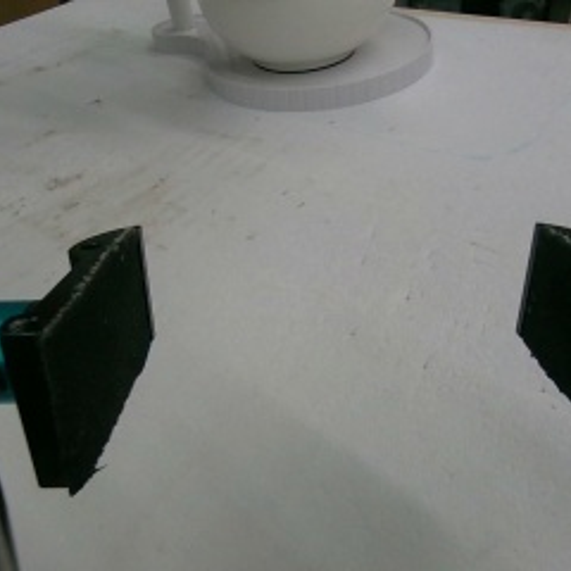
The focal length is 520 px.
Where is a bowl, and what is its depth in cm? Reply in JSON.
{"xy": [293, 34], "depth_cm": 31.1}
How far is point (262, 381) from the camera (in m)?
0.18
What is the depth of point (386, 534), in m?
0.14
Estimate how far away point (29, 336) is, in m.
0.07
